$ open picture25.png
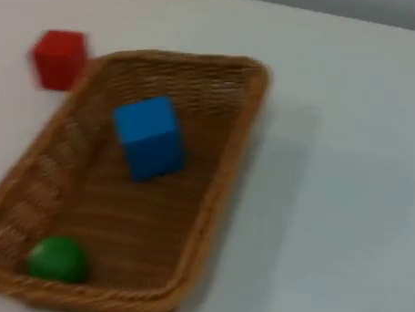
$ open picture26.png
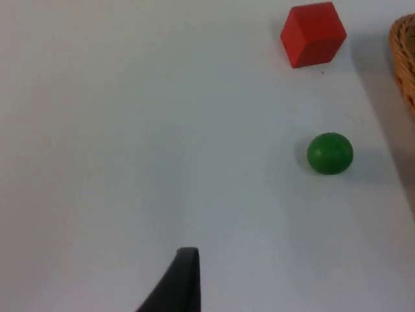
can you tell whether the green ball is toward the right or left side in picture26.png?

Right

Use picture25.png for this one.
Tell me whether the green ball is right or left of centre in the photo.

Left

